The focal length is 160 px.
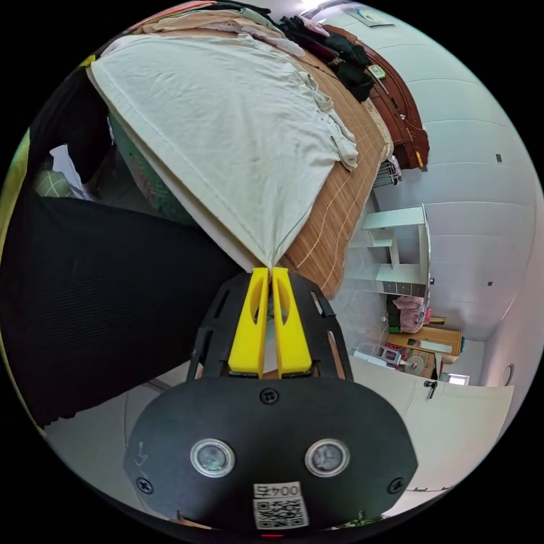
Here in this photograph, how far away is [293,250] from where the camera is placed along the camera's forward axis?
0.209m

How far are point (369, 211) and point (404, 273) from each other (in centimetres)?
93.8

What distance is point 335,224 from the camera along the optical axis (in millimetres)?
317

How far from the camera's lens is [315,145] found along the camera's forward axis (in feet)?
0.907

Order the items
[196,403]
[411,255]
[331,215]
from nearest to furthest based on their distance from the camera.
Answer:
1. [196,403]
2. [331,215]
3. [411,255]

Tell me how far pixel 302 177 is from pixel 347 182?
23.5 centimetres

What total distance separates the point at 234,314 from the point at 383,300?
290.9 cm

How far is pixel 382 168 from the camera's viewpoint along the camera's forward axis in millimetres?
1211

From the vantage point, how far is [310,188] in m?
0.235

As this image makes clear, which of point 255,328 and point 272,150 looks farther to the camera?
point 272,150

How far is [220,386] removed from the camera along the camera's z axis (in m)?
0.046

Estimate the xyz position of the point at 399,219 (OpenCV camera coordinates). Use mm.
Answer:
(1311, -578, 1270)

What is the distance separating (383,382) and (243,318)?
138.0 cm

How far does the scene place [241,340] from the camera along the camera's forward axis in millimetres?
68

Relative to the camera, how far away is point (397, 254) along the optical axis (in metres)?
1.688

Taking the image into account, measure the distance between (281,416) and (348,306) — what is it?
167.8 centimetres

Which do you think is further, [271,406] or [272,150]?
[272,150]

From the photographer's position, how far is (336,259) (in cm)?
28.6

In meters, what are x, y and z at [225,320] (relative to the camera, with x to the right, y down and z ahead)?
(-0.024, 0.023, 0.077)

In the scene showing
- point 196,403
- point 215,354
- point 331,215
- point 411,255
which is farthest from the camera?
point 411,255

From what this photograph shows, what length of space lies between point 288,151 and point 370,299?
7.083 feet

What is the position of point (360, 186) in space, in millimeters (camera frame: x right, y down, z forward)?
(290, -295, 433)

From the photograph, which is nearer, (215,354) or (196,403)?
(196,403)
